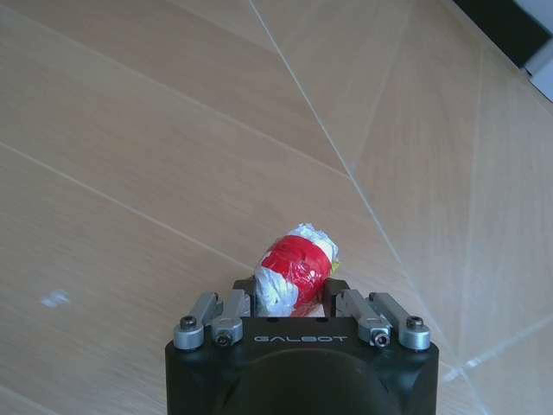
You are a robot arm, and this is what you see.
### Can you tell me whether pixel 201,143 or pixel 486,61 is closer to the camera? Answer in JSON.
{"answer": "pixel 201,143"}

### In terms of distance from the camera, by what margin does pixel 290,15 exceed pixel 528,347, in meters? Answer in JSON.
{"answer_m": 0.181}

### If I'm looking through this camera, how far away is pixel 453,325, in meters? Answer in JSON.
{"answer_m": 0.304}

